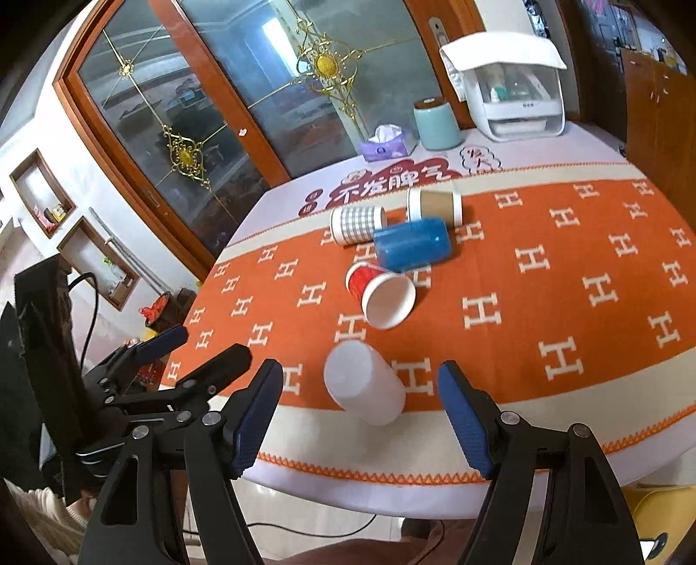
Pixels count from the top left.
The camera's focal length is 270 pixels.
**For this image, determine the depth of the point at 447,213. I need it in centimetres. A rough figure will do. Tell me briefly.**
The point at 447,213 appears at a camera distance of 38 centimetres.

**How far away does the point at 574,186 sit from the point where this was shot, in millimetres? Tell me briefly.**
The point at 574,186 appears at a camera distance of 357 millimetres.

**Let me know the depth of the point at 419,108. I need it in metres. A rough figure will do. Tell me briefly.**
The point at 419,108 has a depth from the camera of 0.55 metres.

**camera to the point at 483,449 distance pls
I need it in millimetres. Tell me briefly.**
The camera is separated from the point at 483,449 by 65 millimetres.

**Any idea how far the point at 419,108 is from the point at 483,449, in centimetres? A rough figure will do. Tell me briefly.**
The 3D distance between the point at 419,108 and the point at 483,449 comes to 74 centimetres.

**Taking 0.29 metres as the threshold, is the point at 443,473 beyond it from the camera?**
No.

